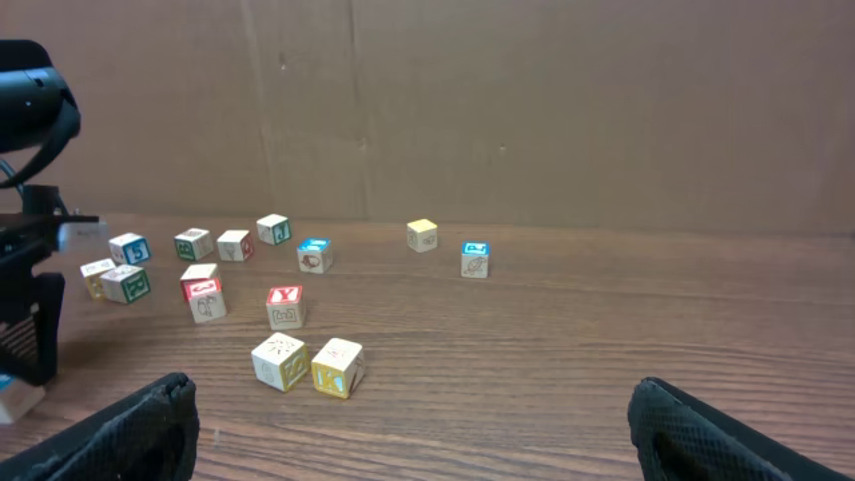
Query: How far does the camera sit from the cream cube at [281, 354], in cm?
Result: 33.6 cm
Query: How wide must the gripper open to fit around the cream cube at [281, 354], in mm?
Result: 46 mm
